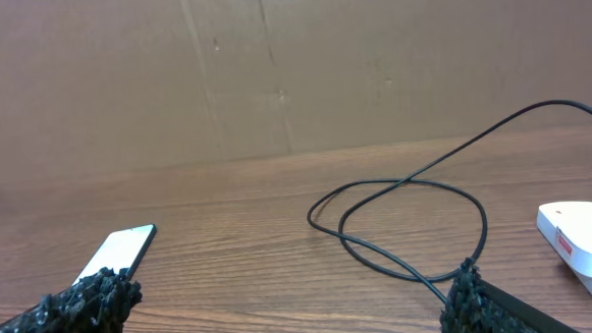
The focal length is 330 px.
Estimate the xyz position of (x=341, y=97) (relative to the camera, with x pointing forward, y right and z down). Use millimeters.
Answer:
(600, 82, -125)

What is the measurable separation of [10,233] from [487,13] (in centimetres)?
88.9

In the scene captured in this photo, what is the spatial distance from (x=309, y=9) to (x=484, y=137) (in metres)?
0.365

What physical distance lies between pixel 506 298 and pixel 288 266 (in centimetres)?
31.4

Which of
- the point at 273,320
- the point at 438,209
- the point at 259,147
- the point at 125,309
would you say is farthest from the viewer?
the point at 259,147

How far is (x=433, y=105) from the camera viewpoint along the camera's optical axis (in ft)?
1.897

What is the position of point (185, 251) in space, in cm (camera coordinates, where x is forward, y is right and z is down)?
(43.6, -14.6, 11.2)

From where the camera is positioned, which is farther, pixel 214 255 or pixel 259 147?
pixel 259 147

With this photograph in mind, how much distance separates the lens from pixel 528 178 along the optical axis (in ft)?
1.418

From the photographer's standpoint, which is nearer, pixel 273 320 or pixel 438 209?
pixel 273 320

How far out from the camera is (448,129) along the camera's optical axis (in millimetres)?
591

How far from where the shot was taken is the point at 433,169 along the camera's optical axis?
50.1 cm

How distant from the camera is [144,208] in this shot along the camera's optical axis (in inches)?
22.57

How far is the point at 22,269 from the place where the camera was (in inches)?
18.64

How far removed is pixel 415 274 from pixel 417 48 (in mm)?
383

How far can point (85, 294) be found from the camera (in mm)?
74

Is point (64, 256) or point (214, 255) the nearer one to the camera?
point (214, 255)

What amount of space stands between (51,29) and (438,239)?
78.8 cm

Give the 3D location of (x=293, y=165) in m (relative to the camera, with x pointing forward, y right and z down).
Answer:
(0.609, -0.004, -0.002)

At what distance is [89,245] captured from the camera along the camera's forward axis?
1.626 ft

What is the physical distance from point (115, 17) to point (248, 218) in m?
0.468

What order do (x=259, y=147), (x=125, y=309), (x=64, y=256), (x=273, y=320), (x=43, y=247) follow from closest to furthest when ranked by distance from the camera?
(x=125, y=309) → (x=273, y=320) → (x=64, y=256) → (x=43, y=247) → (x=259, y=147)

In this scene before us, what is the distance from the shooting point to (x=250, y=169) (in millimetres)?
634
